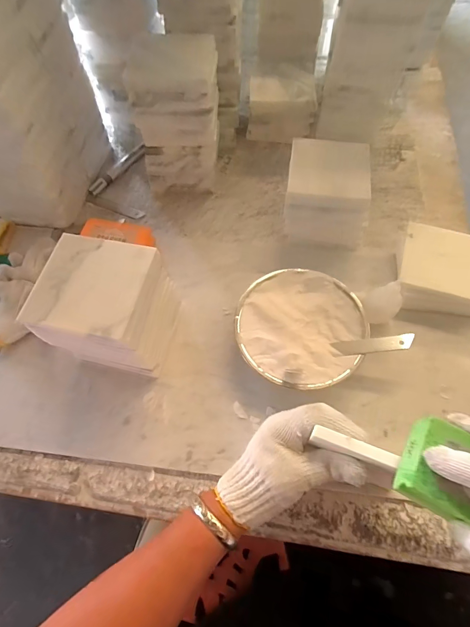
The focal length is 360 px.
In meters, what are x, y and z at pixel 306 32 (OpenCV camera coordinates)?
(0.113, -0.447, 0.574)

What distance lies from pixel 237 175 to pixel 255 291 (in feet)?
0.87

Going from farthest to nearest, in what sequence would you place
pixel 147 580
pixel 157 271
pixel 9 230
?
pixel 9 230 > pixel 157 271 > pixel 147 580

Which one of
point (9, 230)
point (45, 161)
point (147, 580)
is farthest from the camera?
point (9, 230)

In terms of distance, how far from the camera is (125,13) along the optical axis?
1.637ft

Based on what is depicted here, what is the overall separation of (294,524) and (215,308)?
262 mm

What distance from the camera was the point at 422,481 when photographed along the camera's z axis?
25.5 centimetres

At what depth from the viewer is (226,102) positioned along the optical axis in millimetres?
576

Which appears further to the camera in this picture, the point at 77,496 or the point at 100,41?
the point at 100,41

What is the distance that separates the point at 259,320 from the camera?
0.42 meters

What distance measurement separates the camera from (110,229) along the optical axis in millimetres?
509

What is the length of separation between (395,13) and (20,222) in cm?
59.1

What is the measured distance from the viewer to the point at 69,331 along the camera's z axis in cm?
32.5

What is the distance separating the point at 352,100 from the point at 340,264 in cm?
27.0

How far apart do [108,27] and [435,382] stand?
64.4cm

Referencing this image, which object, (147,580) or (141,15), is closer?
(147,580)

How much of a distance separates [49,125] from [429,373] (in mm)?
562

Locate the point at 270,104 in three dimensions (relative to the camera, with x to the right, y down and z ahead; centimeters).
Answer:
(5.5, -31.9, 55.1)

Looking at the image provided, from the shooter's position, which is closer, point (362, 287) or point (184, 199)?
point (362, 287)

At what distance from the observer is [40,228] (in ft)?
1.78

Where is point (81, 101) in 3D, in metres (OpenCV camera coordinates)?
(-0.230, -0.319, 0.543)

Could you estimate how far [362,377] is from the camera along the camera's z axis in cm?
40.0

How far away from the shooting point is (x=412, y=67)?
0.67 meters
